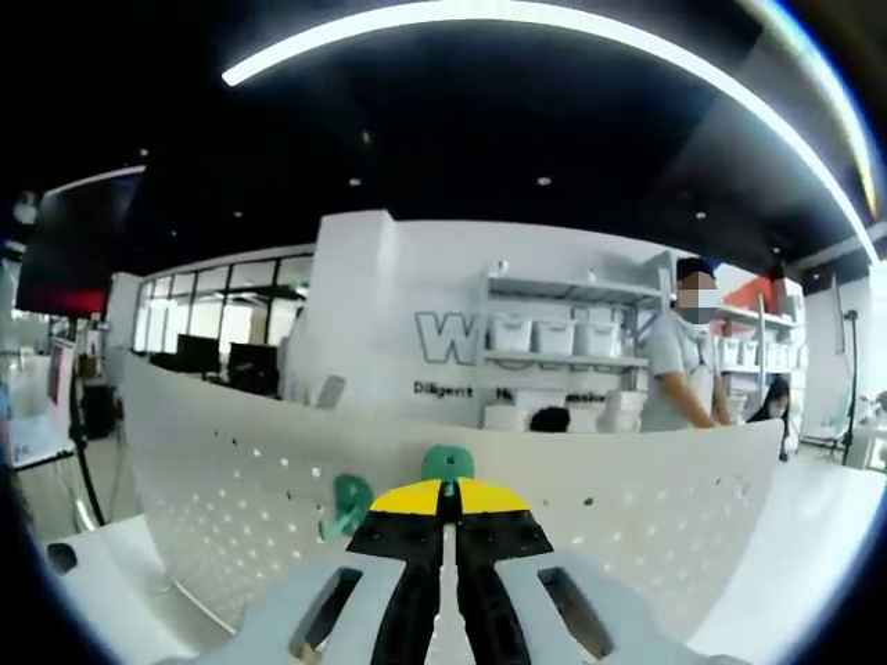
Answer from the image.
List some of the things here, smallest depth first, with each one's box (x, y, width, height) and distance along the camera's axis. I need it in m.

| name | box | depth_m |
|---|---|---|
| white storage bin | [575, 308, 47, 49] | 1.919 |
| grey metal shelf | [484, 351, 165, 19] | 1.920 |
| white storage bin | [491, 314, 41, 38] | 1.981 |
| white storage bin | [534, 320, 41, 36] | 1.984 |
| white storage bin | [484, 405, 44, 27] | 2.047 |
| grey metal shelf | [488, 277, 176, 32] | 2.174 |
| white storage bin | [513, 388, 55, 25] | 2.179 |
| black computer monitor | [227, 344, 52, 51] | 2.851 |

